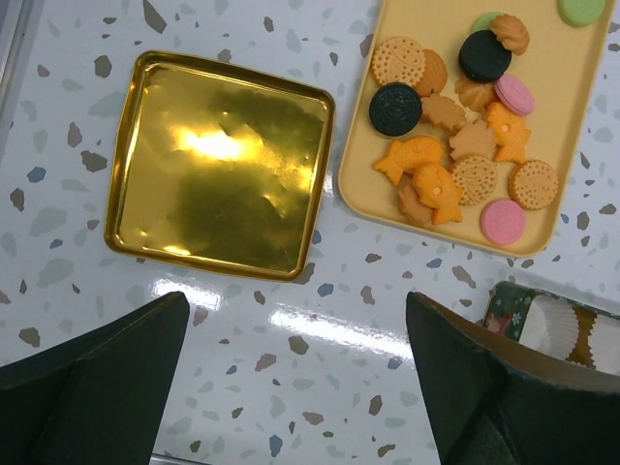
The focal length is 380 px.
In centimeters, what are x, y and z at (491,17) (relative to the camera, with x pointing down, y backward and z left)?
(-20.6, -35.3, -16.6)

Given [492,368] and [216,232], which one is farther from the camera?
[216,232]

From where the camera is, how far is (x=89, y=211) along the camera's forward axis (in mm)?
326

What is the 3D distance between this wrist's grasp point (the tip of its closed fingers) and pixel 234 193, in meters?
0.210

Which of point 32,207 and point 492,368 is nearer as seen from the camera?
point 492,368

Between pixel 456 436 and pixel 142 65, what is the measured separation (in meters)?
0.351

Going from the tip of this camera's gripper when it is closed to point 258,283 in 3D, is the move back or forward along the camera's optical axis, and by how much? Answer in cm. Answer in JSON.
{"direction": "forward", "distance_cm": 19.8}

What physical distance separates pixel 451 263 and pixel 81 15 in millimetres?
398

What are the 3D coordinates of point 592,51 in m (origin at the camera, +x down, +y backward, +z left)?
(-0.182, -0.371, -0.274)

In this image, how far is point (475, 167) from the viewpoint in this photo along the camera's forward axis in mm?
343

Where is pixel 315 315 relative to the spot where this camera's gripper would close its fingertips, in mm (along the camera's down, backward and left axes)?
(50, -206, -7)

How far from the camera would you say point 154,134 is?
32.8cm

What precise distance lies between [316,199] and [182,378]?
0.668ft

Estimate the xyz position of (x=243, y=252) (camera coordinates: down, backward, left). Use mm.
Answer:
(15, -341, 65)

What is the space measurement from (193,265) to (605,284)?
41.5 cm

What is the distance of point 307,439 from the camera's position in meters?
0.359

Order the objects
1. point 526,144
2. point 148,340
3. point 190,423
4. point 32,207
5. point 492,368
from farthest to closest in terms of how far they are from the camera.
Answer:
1. point 526,144
2. point 190,423
3. point 32,207
4. point 148,340
5. point 492,368

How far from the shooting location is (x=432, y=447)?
37.5 cm

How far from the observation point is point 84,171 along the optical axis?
1.062ft

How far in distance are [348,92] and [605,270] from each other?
12.72 inches

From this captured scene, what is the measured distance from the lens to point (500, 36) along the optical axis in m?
0.326

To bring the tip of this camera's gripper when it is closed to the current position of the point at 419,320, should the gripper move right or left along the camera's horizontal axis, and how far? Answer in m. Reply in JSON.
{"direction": "right", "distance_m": 0.044}

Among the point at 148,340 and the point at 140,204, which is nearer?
the point at 148,340

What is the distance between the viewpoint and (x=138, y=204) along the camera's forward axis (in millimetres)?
329

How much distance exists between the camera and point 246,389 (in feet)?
1.147

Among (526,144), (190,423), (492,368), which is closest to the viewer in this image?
(492,368)

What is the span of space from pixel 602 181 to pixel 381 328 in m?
0.274
